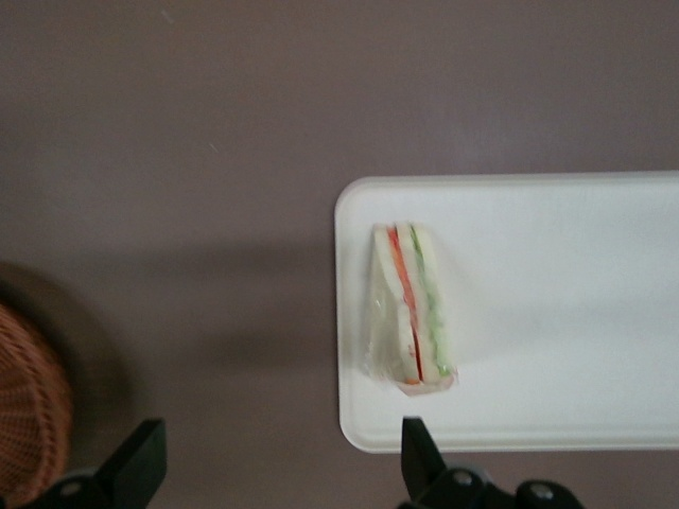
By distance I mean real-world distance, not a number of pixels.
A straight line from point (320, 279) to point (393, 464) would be 20.6 cm long.
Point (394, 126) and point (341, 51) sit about 8.1 cm from each other.
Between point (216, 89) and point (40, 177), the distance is 18.6 cm.
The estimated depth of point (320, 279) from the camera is 39.2 cm.
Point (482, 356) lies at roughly 39.7 cm from the camera.
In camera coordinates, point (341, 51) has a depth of 36.2 cm.
